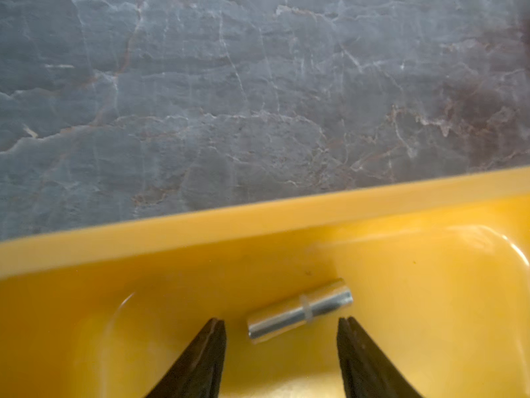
Please, the length of the thin socket?
4.7 centimeters

